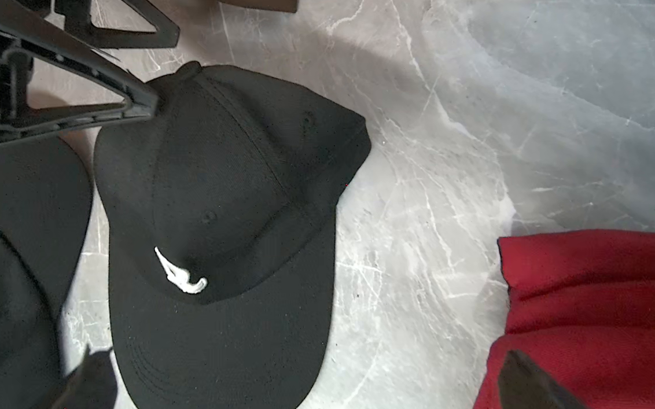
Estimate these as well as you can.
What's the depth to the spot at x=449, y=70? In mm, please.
280 millimetres
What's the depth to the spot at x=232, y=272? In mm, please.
248 millimetres
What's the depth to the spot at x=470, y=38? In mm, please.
280 millimetres
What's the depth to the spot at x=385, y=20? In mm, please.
292 millimetres
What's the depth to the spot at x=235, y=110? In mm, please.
198 millimetres
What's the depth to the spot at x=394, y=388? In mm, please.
268 millimetres
